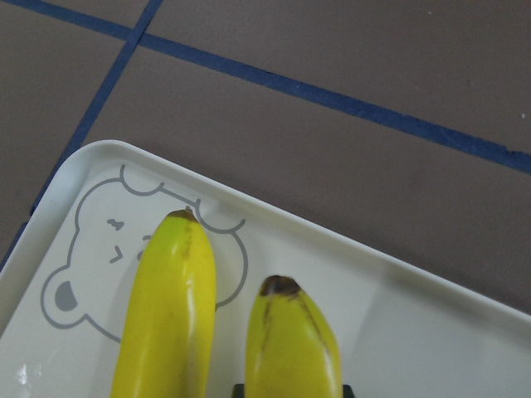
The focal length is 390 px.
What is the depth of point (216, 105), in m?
0.23
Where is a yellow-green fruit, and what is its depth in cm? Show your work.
Location: (168, 331)
Opposite edges: (130, 300), (214, 314)
Apparent size = sqrt((214 - 130)^2 + (314 - 300)^2) = 85 px
Physical size ≈ 3.9 cm
Depth = focal length * physical size / apparent size = 390 * 3.9 / 85 = 17.9 cm
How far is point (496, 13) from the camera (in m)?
0.21
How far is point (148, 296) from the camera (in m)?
0.17
